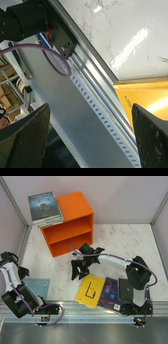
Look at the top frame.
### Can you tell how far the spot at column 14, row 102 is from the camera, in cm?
335.3 cm

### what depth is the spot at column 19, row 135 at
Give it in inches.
3.5 in

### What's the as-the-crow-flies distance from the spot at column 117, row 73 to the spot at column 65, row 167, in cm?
84.4 cm

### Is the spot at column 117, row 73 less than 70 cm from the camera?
yes

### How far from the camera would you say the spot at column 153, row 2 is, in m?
0.185 m

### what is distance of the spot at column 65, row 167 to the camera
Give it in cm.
98.1 cm

